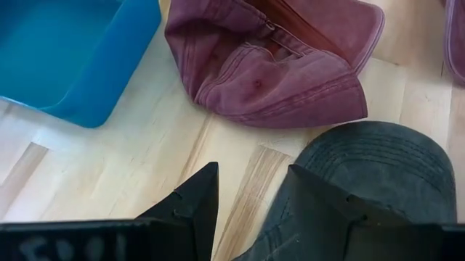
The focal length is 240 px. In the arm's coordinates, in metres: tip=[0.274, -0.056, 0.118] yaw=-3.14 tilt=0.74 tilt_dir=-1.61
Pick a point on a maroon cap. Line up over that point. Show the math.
Maroon cap: pixel (272, 54)
Going straight down, the gripper lands at: (241, 201)
Offset right in the image ≈ 0.030 m
Offset up in the image ≈ 0.138 m
Image right, in the arm's axes = (cos(yaw), sin(yaw)) = (cos(-3.14), sin(-3.14)) = (-1.000, -0.002)
Image up, in the arm's axes = (-sin(yaw), cos(yaw)) = (0.002, -1.000)
Move = offset right × image right + offset up × image up = 0.030 × (-1.000, -0.002) + 0.138 × (0.002, -1.000) = (-0.030, -0.138) m
New position = tip + move = (0.274, -0.056) + (-0.030, -0.138) = (0.244, -0.194) m
Distance to move = √((-0.030)² + (-0.138)²) = 0.141 m
Already lined up (within 0.02 m)? 0.141 ≥ 0.02, so no
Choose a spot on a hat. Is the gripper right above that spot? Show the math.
Hat: pixel (454, 39)
Going straight down, the gripper lands at: (241, 201)
Offset right in the image ≈ 0.218 m
Offset up in the image ≈ 0.157 m
Image right, in the arm's axes = (cos(yaw), sin(yaw)) = (cos(-3.14), sin(-3.14)) = (-1.000, -0.002)
Image up, in the arm's axes = (-sin(yaw), cos(yaw)) = (0.002, -1.000)
Move = offset right × image right + offset up × image up = 0.218 × (-1.000, -0.002) + 0.157 × (0.002, -1.000) = (-0.218, -0.157) m
New position = tip + move = (0.274, -0.056) + (-0.218, -0.157) = (0.056, -0.213) m
Distance to move = √((-0.218)² + (-0.157)²) = 0.269 m
Lined up (within 0.02 m)? 0.269 ≥ 0.02, so no
